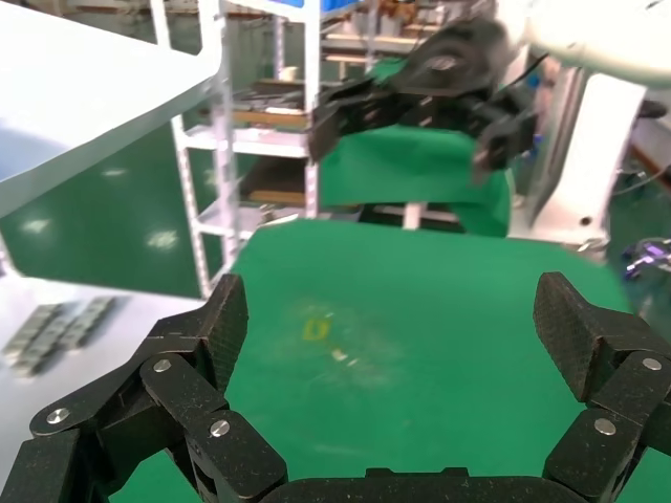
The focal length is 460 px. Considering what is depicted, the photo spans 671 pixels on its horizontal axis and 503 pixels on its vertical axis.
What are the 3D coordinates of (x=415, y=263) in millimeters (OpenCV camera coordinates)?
(121, 18, 683)

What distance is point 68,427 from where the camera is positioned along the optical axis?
9.1 centimetres

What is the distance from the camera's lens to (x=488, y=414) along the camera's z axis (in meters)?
0.450

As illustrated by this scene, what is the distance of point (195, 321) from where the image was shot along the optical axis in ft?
0.423

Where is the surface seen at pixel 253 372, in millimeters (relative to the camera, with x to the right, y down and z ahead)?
(-87, 129, 489)

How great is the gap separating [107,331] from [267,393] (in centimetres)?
31.0

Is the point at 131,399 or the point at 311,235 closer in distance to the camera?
the point at 131,399

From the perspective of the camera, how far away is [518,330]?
561mm

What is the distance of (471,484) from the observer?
7.1 cm

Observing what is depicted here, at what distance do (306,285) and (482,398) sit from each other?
0.271m

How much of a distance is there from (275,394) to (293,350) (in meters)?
0.064

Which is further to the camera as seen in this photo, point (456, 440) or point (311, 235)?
point (311, 235)

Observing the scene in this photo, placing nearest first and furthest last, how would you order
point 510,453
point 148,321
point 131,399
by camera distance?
point 131,399 < point 510,453 < point 148,321

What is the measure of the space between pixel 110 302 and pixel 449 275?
1.654 ft

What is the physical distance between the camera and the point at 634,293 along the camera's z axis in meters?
2.002

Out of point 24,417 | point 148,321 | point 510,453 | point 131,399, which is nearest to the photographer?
point 131,399

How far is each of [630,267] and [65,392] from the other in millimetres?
2307

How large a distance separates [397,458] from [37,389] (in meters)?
0.444

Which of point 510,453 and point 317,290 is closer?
point 510,453

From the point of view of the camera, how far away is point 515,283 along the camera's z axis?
0.646m

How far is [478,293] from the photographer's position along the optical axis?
0.624 meters

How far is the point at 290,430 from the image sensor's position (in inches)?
16.88

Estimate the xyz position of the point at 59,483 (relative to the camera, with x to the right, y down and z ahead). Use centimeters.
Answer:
(-4.7, 4.0, 7.9)
